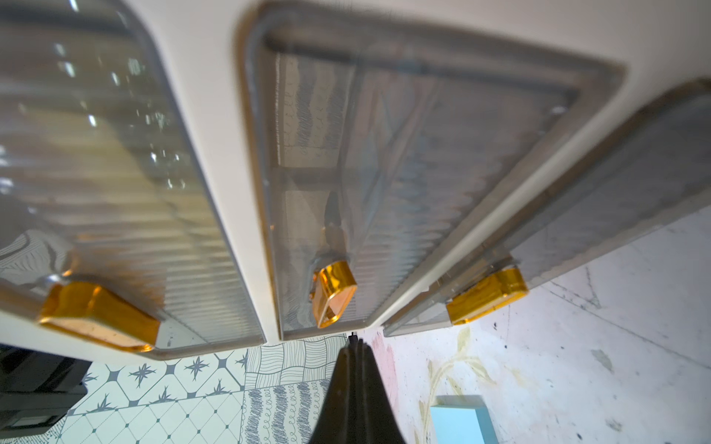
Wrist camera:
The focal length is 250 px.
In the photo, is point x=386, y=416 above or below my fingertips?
below
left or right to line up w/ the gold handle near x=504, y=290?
right
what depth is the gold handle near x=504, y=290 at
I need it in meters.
0.105
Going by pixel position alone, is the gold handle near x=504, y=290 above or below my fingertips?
above
